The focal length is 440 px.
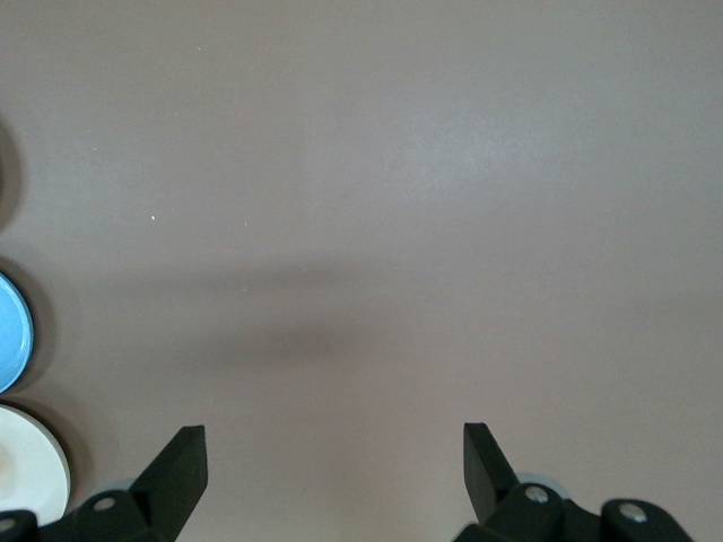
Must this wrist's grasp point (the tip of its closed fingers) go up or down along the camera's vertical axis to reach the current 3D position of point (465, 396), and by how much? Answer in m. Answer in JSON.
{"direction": "down", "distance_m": 0.101}

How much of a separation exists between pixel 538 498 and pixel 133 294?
0.573 meters

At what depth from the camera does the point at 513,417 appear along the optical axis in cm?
56.8

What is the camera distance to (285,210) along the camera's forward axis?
538mm

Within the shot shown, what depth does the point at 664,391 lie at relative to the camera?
0.554 meters

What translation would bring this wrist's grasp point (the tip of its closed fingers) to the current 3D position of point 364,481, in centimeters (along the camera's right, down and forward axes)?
(1.1, 22.4, 42.8)

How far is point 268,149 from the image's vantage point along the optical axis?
0.527m

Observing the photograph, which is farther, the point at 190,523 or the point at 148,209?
the point at 190,523

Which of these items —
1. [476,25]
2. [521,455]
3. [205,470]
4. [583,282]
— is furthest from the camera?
[521,455]

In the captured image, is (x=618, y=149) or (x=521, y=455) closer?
(x=618, y=149)

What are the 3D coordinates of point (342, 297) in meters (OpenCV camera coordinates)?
(-0.027, 0.031, 0.552)

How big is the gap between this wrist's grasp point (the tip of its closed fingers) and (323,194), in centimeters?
40.2

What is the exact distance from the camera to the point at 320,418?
0.579m

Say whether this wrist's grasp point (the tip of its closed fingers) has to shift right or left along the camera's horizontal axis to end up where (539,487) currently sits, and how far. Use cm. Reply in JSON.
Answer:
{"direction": "right", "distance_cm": 5.4}

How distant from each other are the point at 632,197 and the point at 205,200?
0.517m

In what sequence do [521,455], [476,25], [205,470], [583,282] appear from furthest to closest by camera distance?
[521,455]
[583,282]
[476,25]
[205,470]

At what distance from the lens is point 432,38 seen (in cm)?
49.9

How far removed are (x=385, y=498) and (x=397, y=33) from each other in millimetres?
592

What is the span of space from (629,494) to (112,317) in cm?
72.5

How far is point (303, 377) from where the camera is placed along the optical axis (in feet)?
1.874

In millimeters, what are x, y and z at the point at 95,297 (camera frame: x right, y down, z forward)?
(-351, 32, 566)

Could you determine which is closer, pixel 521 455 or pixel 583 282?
pixel 583 282

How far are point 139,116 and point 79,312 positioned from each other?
26.5 centimetres

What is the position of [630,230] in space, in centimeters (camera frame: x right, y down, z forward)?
(32.2, -5.1, 52.4)

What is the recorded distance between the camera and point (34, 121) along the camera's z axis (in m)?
0.533

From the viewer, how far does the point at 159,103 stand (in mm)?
523

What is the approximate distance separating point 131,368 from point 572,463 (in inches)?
23.60
